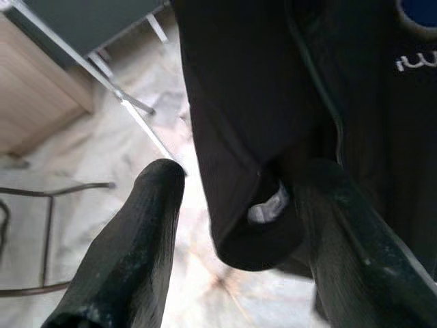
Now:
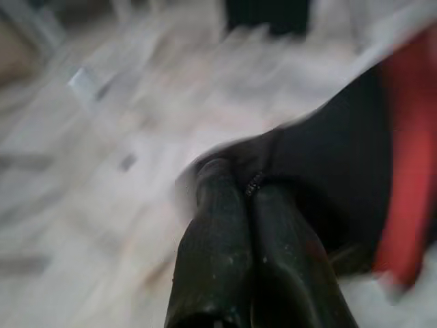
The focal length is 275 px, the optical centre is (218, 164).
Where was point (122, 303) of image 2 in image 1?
[195, 308]
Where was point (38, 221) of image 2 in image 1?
hidden
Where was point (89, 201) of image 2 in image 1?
hidden
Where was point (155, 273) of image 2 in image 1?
[222, 277]
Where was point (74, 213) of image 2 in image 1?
hidden
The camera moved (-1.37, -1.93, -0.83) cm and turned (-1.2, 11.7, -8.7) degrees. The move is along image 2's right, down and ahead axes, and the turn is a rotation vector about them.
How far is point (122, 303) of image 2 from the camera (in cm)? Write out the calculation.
Same point in image 1: (195, 308)
Lens distortion: small
Corrected for the turn = (195, 308) rotated by (1.2, -11.7, 8.7) degrees = (115, 298)
Parallax in x = 115 − 122 = -7 px, too small to triangulate
Depth ≈ 75.7 cm
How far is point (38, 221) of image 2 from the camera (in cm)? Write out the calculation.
Same point in image 1: hidden, so can't triangulate
Depth ≈ 88.6 cm
